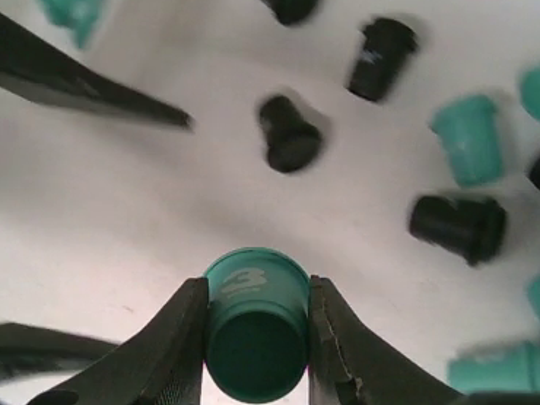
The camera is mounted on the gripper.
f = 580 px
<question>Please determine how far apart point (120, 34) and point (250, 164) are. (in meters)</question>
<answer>0.123</answer>
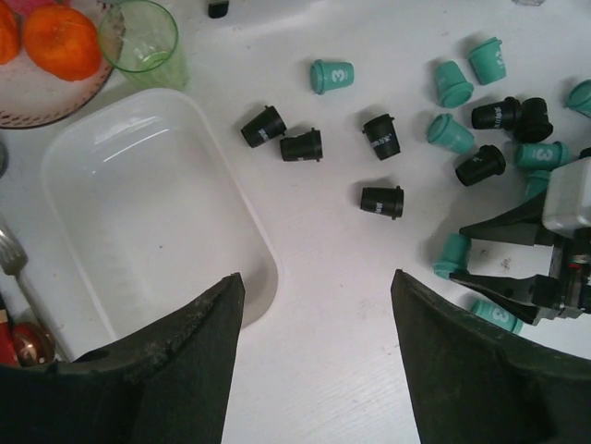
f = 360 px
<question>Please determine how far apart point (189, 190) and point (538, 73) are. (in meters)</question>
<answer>0.425</answer>
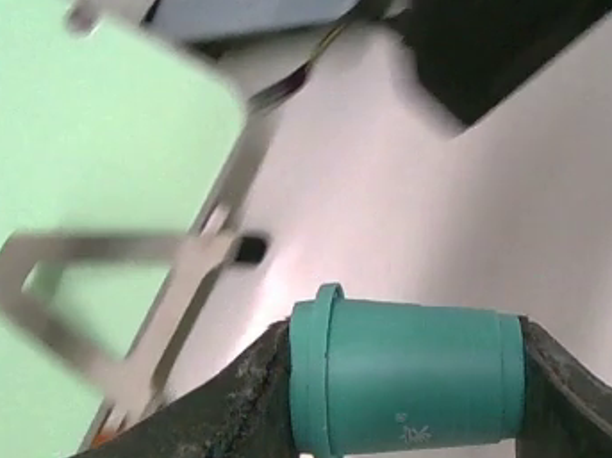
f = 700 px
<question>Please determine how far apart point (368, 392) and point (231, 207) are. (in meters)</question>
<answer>0.407</answer>
